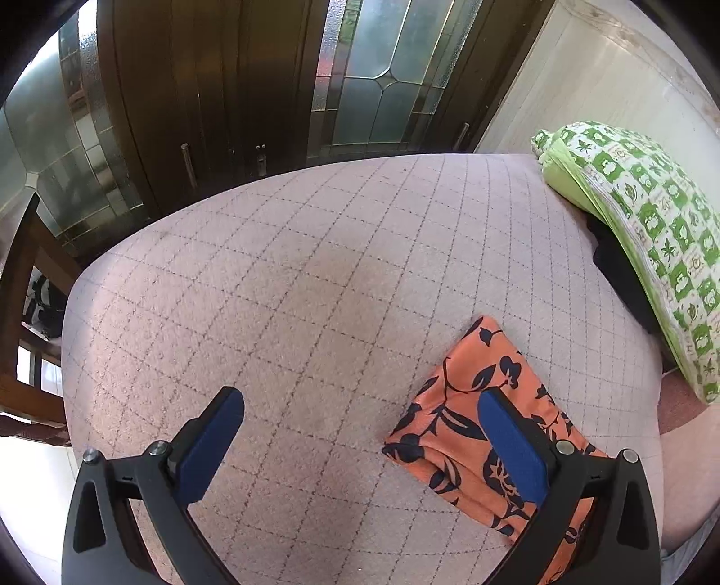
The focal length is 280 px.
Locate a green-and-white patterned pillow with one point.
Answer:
(644,234)

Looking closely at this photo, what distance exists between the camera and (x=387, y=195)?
25.7 cm

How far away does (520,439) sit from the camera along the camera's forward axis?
6.9cm

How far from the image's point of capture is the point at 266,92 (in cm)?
38.8

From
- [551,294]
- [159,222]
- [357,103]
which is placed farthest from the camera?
[357,103]

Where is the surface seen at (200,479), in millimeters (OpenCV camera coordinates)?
(-48, 52, 62)

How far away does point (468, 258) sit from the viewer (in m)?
0.243

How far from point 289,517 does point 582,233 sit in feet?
1.647

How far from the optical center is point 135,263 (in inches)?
6.87

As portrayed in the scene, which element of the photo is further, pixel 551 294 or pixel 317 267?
pixel 551 294

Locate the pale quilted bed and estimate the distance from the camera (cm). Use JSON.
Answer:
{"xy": [315, 279], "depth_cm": 19.8}

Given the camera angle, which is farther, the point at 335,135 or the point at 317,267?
the point at 335,135

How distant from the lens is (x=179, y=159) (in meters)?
0.423

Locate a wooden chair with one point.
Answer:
[24,277]

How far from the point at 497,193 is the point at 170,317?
0.384m

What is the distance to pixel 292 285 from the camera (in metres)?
0.192

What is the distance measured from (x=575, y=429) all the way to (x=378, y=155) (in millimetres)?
757

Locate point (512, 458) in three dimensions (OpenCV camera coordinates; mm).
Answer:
(51, 50, 72)

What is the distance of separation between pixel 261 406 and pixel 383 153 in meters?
0.739

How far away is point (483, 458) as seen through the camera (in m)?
0.126
